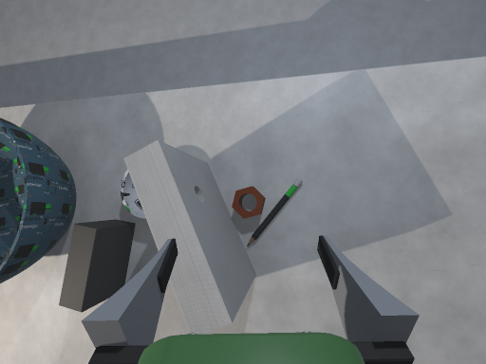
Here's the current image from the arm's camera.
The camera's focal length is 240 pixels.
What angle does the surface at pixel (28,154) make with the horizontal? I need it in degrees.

86

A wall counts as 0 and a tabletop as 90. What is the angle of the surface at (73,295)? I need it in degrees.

90

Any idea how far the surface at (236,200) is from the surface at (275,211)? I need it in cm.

5.4

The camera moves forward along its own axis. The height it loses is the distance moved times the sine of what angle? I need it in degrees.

77

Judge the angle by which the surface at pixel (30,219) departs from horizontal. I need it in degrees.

87

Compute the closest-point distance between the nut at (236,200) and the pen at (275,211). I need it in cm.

0.8

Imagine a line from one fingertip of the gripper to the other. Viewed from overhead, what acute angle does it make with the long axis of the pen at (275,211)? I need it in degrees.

50

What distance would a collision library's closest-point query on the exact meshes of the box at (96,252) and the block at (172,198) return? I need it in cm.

10.3

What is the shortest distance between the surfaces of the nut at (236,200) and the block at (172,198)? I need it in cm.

1.1

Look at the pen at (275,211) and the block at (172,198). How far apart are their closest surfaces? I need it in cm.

0.5

